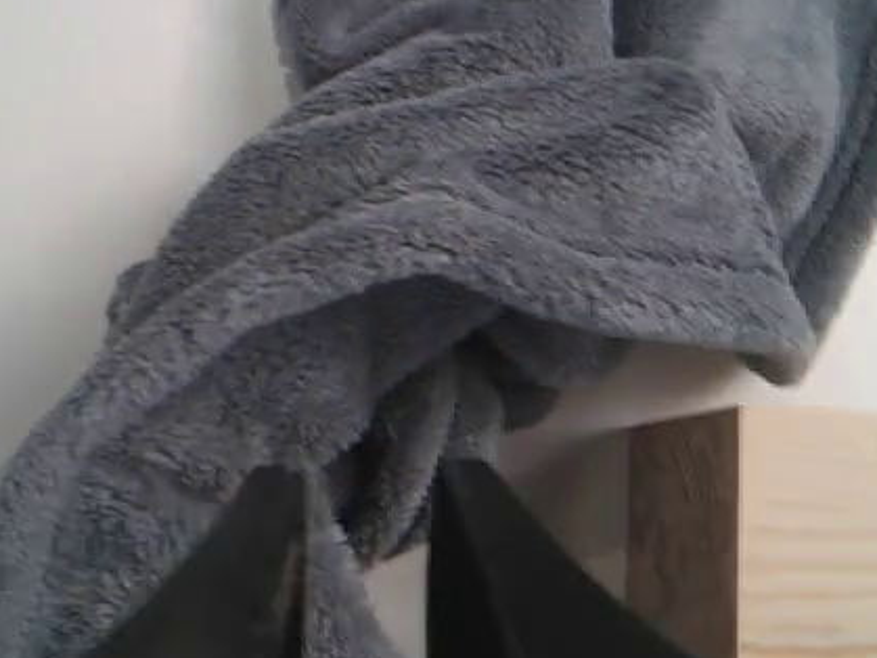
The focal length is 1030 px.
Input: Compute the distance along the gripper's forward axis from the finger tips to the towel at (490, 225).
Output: 3.3 in
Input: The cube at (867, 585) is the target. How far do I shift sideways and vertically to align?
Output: 4.1 in right / 2.3 in down
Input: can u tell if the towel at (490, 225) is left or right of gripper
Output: right
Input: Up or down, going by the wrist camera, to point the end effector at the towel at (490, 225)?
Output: up
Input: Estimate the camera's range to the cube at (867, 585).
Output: 8.5 in
